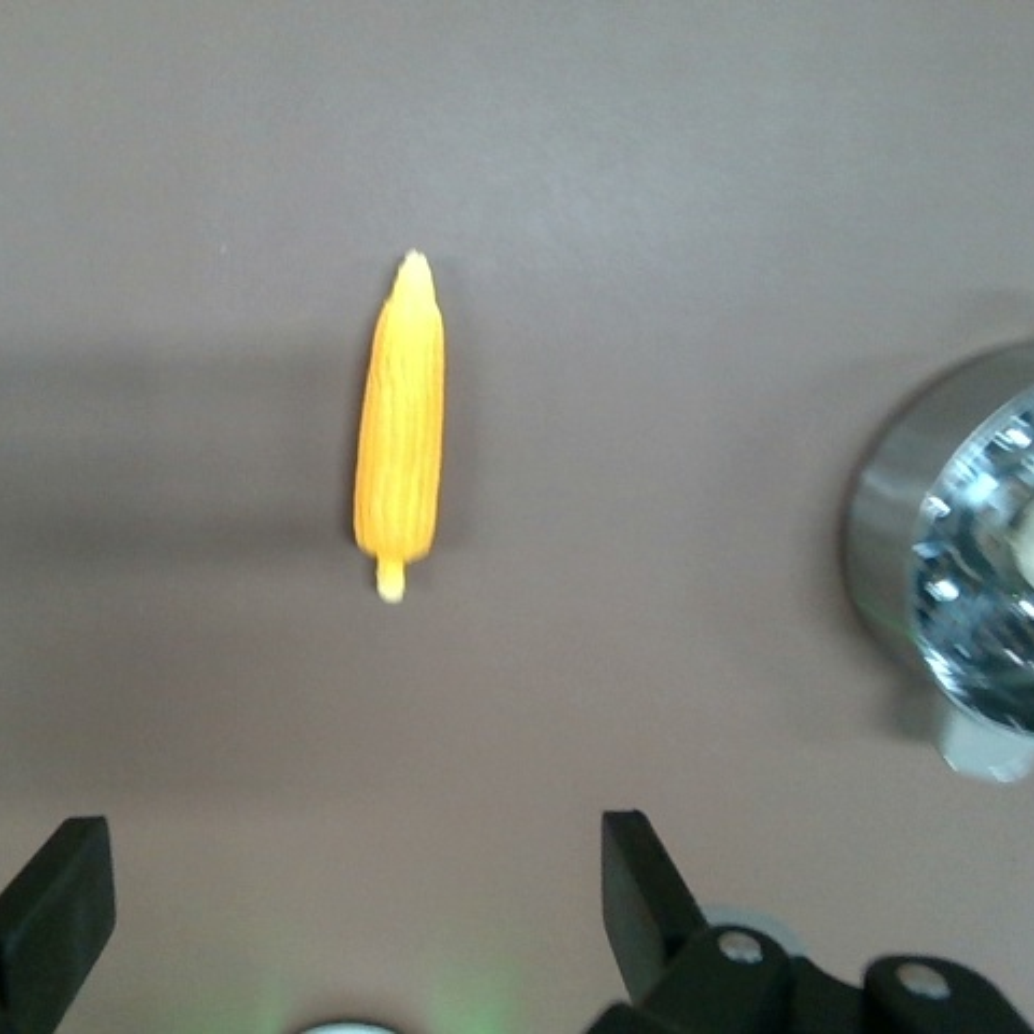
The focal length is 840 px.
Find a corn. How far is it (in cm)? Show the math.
Location: (401, 410)
Endpoints: (386, 599), (418, 252)
Size in the image = √((418 - 386)² + (599 - 252)²) = 348 px
Real size ≈ 21.7 cm
Distance from the camera = focal length × real size / size in the image = 840 × 21.7 / 348 = 52.4 cm
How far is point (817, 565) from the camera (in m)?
0.55
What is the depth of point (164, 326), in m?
0.50
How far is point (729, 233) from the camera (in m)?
0.48
